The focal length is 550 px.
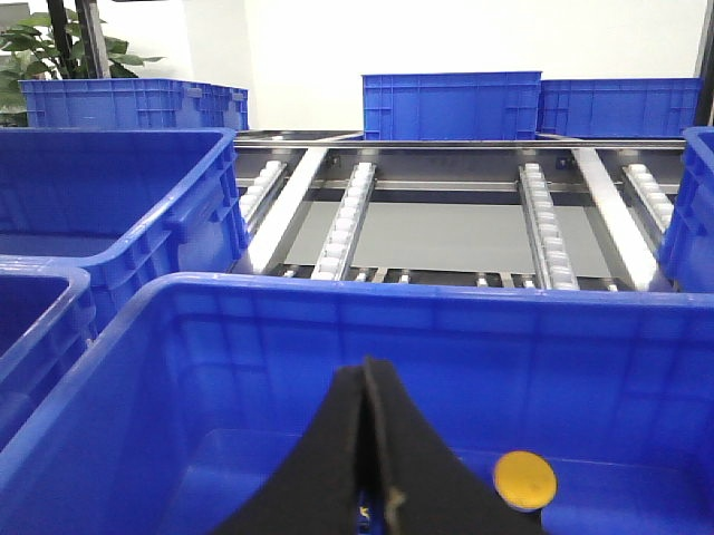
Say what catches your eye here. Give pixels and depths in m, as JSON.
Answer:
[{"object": "single yellow button", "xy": [526, 482], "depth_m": 0.350}]

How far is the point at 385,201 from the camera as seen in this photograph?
1076mm

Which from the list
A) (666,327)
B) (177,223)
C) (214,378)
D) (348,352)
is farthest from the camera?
(177,223)

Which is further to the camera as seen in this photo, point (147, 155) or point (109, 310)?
point (147, 155)

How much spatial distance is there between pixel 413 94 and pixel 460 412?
108.2cm

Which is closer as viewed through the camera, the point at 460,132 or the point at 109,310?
the point at 109,310

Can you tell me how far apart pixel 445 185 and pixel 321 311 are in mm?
701

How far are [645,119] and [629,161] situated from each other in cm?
76.2

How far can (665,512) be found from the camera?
40.7 centimetres

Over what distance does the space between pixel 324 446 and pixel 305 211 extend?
816mm

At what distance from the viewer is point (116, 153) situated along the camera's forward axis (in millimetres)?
736

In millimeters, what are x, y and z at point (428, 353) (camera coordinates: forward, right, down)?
(408, 56, 74)

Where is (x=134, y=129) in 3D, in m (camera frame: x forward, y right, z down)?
(0.719, -0.285, -0.163)

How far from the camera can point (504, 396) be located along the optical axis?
0.419 metres

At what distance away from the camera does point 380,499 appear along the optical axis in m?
0.083

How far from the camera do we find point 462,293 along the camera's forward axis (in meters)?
0.381

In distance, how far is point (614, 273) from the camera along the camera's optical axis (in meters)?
0.702

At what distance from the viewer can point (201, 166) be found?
0.609 metres
